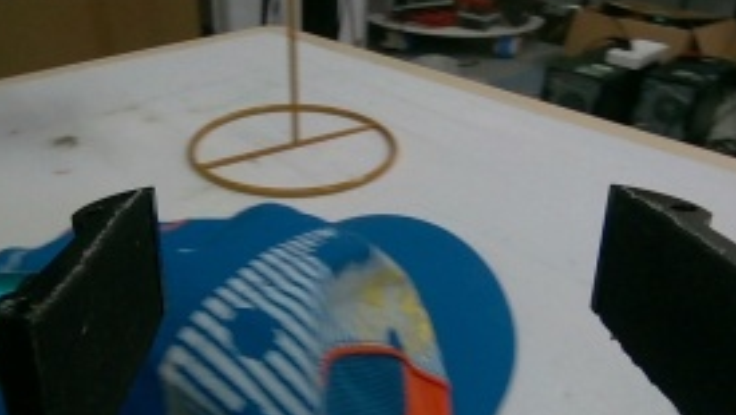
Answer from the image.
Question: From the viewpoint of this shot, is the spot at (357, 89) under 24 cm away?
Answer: No

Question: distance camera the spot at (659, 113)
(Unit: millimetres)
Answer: About 1692 mm

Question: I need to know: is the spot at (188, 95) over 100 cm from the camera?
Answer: No

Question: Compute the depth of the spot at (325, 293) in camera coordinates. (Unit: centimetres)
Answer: About 15.8 cm

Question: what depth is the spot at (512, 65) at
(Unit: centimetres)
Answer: About 289.9 cm

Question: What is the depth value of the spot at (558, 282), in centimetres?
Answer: About 31.8 cm

